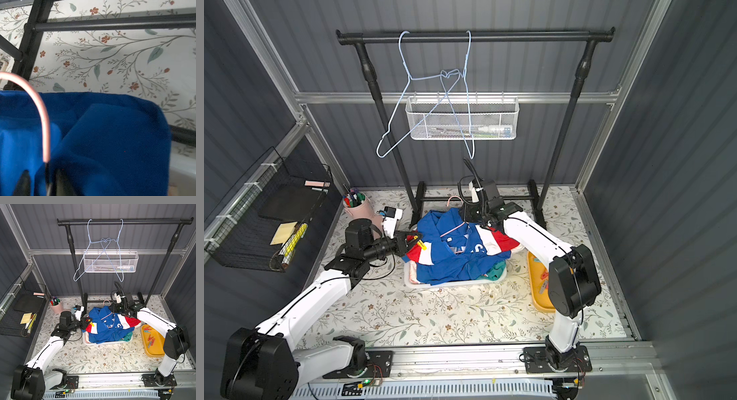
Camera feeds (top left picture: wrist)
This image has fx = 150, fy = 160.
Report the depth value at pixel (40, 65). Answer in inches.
13.5 in

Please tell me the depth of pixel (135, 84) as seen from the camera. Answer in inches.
11.7 in

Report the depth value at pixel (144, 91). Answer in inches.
11.5 in

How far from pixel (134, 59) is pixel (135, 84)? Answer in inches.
1.7 in

